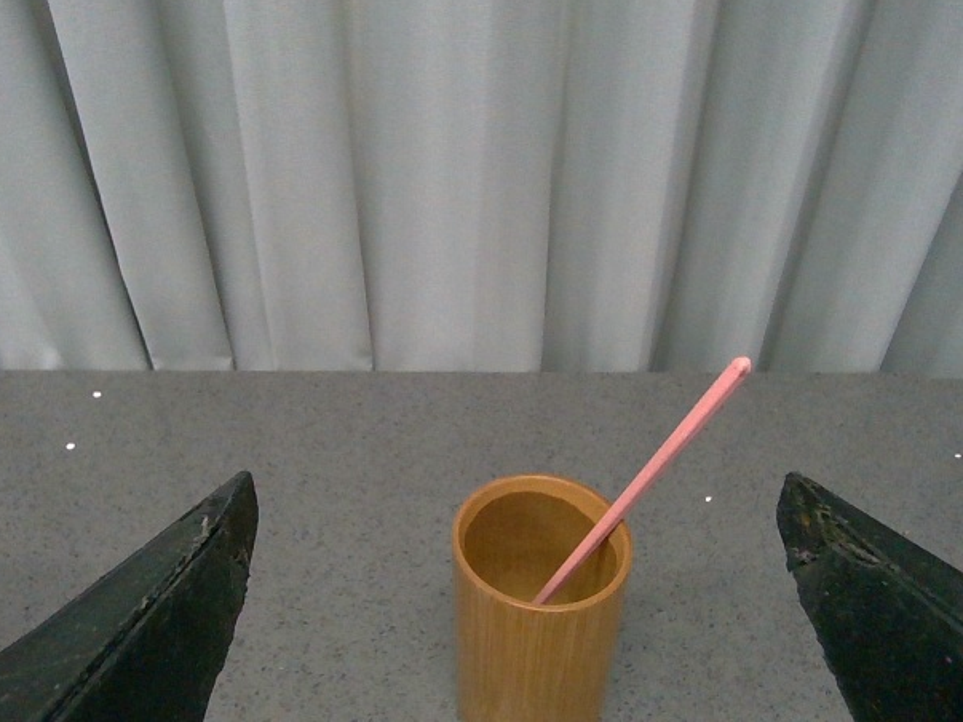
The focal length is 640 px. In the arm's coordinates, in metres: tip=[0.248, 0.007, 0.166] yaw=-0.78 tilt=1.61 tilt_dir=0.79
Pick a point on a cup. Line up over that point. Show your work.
Cup: pixel (535, 662)
Going straight down, the gripper lands: below the picture
Error right in the picture: about 0.022 m
Error up in the picture: about 0.097 m
Picture right, in the arm's axes = (cos(yaw), sin(yaw)) = (cos(-0.78), sin(-0.78)) = (0.711, -0.703)
Picture up, in the arm's axes = (-sin(yaw), cos(yaw)) = (0.703, 0.711)
Move = error right * picture right + error up * picture up = 0.022 * (0.711, -0.703) + 0.097 * (0.703, 0.711) = (0.084, 0.054) m
New position = tip + move = (0.248, 0.007) + (0.084, 0.054) = (0.332, 0.061) m
Length of the move = sqrt(0.084^2 + 0.054^2) = 0.100 m
Lined up before moving (within 0.02 m)? 0.100 >= 0.02, so no
